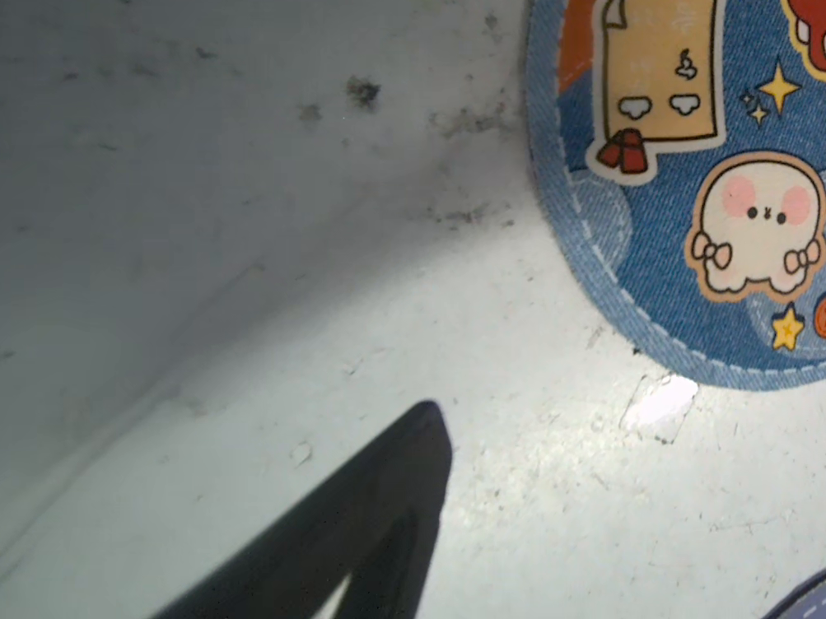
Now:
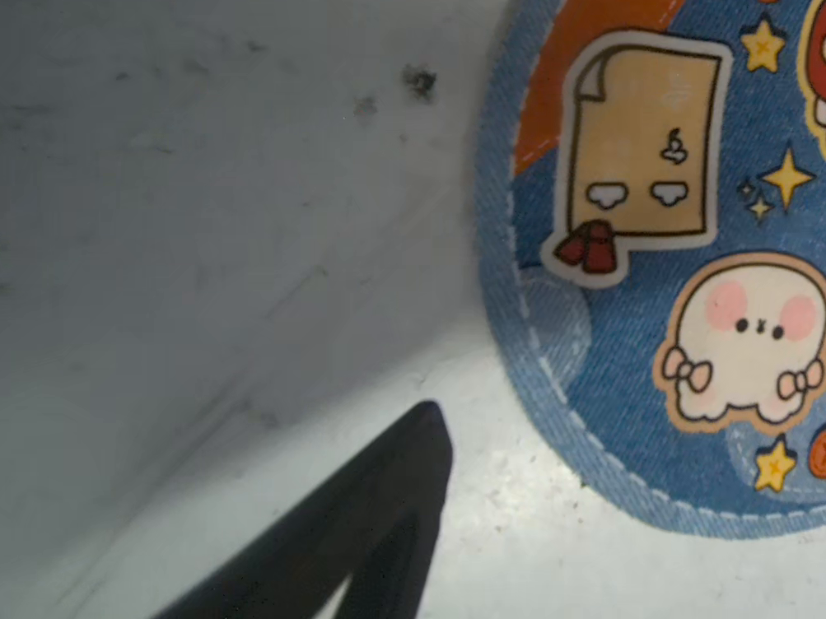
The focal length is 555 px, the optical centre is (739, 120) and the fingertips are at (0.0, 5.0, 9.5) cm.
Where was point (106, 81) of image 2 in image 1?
[55, 80]
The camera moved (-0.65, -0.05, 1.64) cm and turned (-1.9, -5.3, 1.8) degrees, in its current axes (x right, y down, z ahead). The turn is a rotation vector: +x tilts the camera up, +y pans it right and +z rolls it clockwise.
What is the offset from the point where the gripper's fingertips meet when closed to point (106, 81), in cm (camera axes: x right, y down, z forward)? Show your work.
In image 1: (55, 80)
Lens distortion: small
Corrected for the turn = (55, 80) rotated by (1.9, 5.3, -1.8) degrees = (169, 85)
Parallax in x = 169 − 106 = 63 px
Pixels from centre = 169 − 739 = -570 px
Depth = (focal length × move right − pixels from centre × move ahead) ÷ parallax = (555 × (-0.65) − (-570) × 1.64) ÷ 63 = (-360.75 − (-934.8)) ÷ 63 = 574.05 ÷ 63 = 9.1 cm
Right of the camera = (x − centre x) × depth ÷ focal length = (106 − 739) × 9.1 ÷ 555 = -10.4 cm
Down from the camera = (y − centre y) × depth ÷ focal length = (81 − 120) × 9.1 ÷ 555 = -0.6 cm
From the fingertips = (right, down, depth) − fingertips = (-10.4, -0.6, 9.1) − (0.0, 5.0, 9.5) = (-10.4, -5.6, -0.4) cm
Is that point where the fingertips would close? no
